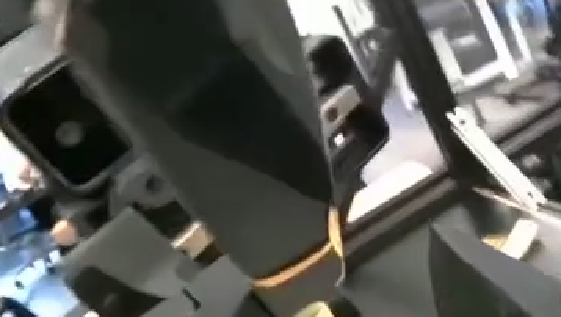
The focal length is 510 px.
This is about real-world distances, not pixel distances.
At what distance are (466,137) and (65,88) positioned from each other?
1.717 ft

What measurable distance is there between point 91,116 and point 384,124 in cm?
12.1

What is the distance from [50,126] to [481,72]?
263.9cm

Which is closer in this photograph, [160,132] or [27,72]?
[160,132]

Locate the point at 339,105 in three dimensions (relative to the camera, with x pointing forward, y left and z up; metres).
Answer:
(0.208, -0.024, 0.021)

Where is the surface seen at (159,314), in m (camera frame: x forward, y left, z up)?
(0.068, 0.016, -0.021)

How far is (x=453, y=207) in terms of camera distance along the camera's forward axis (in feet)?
2.048

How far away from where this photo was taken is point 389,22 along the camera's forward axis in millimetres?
602

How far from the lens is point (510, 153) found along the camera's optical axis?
2.121 ft

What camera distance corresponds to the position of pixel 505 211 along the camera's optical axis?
56.2cm

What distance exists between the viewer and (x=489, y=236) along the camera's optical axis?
53.5cm

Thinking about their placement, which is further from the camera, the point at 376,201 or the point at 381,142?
the point at 376,201

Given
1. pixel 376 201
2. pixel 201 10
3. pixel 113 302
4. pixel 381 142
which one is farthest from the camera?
pixel 376 201

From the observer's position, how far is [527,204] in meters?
0.539

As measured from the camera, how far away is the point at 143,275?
0.155m

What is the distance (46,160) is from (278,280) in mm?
129

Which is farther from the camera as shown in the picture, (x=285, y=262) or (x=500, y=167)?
(x=500, y=167)

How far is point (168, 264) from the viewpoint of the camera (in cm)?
15.7

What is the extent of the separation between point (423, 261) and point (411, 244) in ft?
0.157

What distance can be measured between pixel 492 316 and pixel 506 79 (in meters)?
2.729

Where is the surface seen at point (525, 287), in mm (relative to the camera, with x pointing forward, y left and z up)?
(72, -36, -19)

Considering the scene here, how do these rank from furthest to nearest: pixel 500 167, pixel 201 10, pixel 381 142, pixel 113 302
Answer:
pixel 500 167, pixel 381 142, pixel 113 302, pixel 201 10

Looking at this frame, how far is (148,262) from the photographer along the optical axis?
0.157 meters
